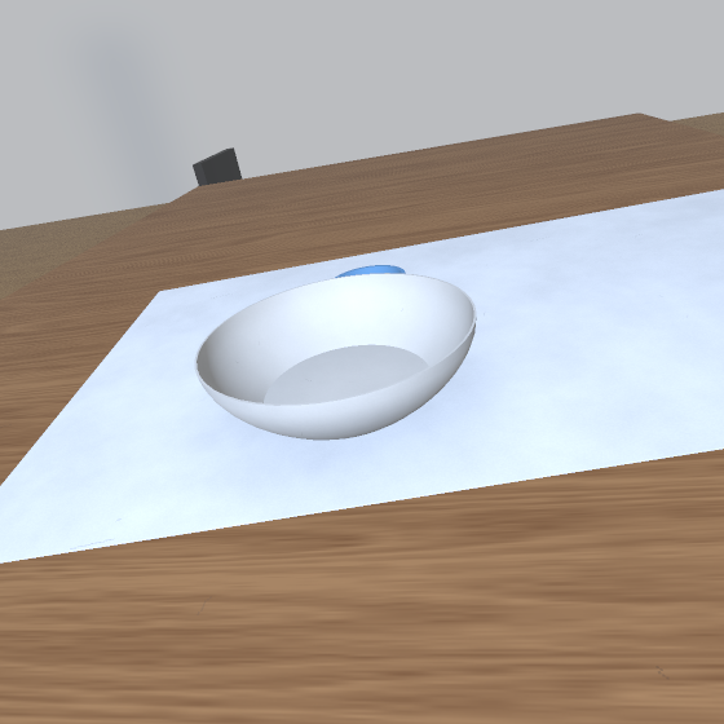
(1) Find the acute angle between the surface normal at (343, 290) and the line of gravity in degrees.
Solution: 73°
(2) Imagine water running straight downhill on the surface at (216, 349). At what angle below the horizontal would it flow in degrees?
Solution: 72°
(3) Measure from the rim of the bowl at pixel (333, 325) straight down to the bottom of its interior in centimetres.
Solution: 3.3 cm
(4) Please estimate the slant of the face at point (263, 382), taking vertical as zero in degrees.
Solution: 50°
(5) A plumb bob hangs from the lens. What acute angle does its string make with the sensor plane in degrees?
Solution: 28°
